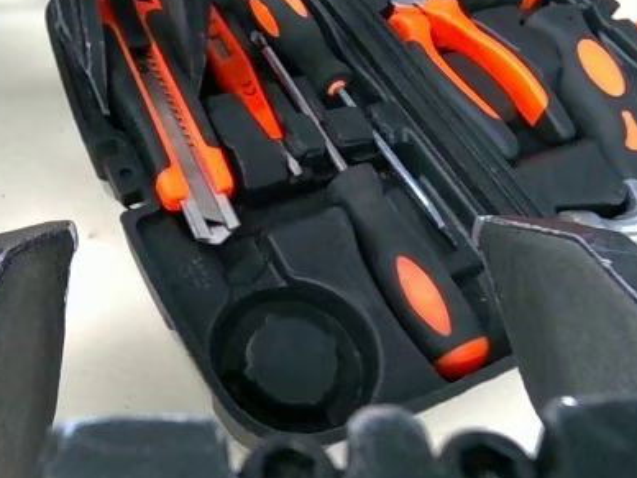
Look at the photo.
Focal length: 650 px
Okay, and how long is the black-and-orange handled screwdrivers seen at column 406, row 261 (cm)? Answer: 8.9 centimeters
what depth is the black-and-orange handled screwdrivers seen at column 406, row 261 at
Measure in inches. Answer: 9.4 inches
